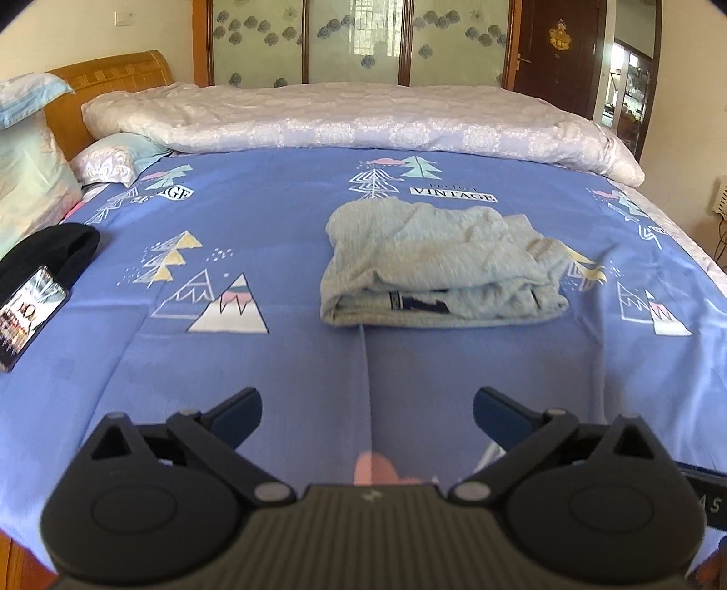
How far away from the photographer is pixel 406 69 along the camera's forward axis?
1.677 m

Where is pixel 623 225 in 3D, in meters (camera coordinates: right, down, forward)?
(0.505, -0.168, 0.532)

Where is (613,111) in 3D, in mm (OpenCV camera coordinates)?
(2016, -1659, 1936)

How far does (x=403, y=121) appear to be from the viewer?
2.437 feet

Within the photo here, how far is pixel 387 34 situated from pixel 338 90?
0.918 metres

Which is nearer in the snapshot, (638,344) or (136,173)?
(638,344)

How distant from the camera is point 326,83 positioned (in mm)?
1220

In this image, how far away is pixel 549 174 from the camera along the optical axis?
71.9 cm

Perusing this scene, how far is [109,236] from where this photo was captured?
1.465 feet

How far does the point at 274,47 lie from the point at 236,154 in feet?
5.007

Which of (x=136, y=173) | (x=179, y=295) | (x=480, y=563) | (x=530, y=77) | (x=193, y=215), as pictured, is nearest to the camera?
(x=480, y=563)

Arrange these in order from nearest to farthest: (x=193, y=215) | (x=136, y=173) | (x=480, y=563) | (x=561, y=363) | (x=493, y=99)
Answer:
(x=480, y=563)
(x=561, y=363)
(x=193, y=215)
(x=136, y=173)
(x=493, y=99)

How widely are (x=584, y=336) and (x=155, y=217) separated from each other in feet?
2.138

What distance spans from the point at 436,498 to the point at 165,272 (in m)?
0.418

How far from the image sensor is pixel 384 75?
67.67 inches

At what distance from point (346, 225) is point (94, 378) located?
0.999ft

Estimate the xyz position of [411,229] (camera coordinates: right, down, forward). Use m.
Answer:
(0.041, -0.084, 0.354)

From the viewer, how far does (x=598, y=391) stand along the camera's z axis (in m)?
0.237

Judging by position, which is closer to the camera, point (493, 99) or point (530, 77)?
point (493, 99)

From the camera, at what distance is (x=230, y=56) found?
5.161ft

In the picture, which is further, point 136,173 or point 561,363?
point 136,173

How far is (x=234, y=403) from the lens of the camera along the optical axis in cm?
11.2

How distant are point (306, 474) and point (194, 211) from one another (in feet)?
1.575
